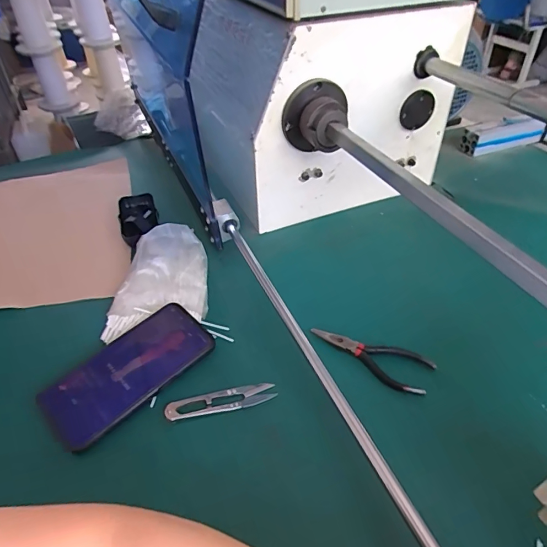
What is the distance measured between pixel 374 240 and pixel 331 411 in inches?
12.18

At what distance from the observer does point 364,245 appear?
2.062 feet

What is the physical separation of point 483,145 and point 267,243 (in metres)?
0.483

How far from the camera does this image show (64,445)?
1.222ft

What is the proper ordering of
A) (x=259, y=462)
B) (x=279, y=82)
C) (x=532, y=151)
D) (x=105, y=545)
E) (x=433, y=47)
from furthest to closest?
(x=532, y=151) → (x=433, y=47) → (x=279, y=82) → (x=259, y=462) → (x=105, y=545)

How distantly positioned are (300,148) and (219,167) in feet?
0.914

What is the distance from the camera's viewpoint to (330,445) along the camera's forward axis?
381 mm

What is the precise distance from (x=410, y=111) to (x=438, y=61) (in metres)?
0.069

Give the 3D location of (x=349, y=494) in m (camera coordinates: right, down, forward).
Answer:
(0.065, 0.188, 0.358)

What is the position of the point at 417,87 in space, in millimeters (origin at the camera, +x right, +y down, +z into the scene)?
(197, -255, 579)

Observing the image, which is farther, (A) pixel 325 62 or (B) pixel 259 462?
(A) pixel 325 62

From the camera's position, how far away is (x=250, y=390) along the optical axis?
41.7 cm

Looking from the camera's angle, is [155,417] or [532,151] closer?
[155,417]

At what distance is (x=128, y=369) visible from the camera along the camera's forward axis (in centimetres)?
42.3

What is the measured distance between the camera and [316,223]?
63.7cm

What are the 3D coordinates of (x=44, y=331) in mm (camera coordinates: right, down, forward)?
(-279, 70, 516)

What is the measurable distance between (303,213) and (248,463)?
369 millimetres

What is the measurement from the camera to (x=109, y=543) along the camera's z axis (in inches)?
8.55

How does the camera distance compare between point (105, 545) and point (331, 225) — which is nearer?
point (105, 545)

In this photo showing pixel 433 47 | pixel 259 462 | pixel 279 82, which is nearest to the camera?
pixel 259 462

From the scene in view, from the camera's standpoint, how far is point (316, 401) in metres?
0.406

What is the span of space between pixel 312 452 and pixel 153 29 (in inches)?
108.56

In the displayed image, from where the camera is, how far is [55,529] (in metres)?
0.220
